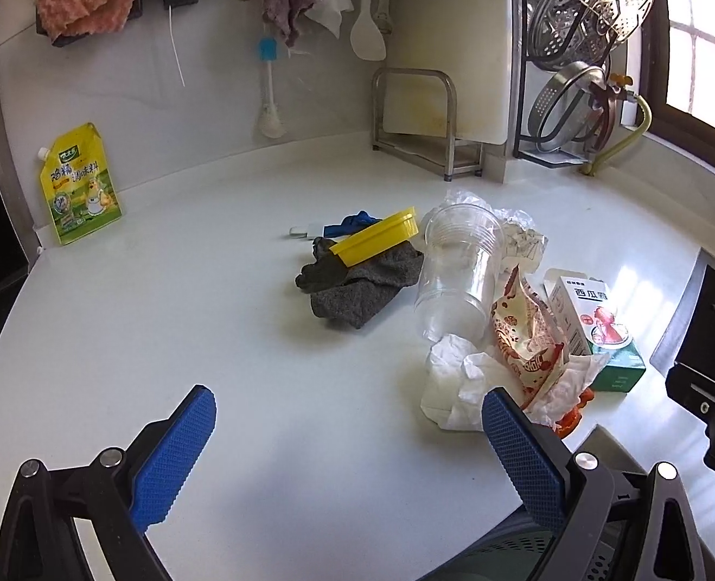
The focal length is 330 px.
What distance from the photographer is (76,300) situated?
27.0cm

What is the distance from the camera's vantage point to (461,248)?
0.225 m

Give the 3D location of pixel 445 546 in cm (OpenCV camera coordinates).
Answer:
(4.3, 12.0, 11.9)

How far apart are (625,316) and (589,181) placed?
45.0 cm

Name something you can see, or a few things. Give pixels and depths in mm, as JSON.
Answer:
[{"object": "counter", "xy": [144, 356], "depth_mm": 213}]

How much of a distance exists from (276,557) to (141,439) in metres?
0.098

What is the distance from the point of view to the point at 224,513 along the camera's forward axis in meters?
0.131

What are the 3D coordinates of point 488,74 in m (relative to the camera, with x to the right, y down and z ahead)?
(0.173, -0.284, 0.344)

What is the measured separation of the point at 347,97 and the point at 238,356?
0.526 m

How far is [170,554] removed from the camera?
0.107 meters

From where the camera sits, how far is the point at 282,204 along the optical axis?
1.361ft

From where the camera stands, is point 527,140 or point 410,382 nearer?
point 410,382

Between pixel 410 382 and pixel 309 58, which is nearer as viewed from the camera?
pixel 410 382

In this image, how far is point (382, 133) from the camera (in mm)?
594

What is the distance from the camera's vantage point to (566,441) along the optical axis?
0.508 feet

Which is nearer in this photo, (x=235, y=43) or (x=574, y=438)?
(x=574, y=438)

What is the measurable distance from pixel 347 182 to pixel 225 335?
319 millimetres

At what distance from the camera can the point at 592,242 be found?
0.339 metres
